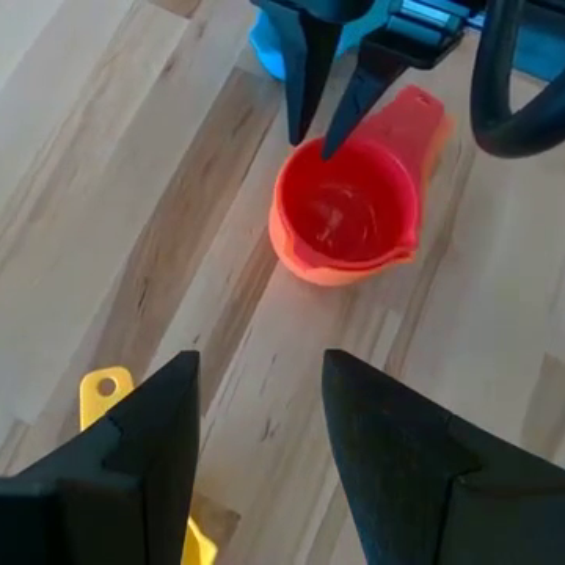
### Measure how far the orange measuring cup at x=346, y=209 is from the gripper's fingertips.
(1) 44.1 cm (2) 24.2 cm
(2) 24.2 cm

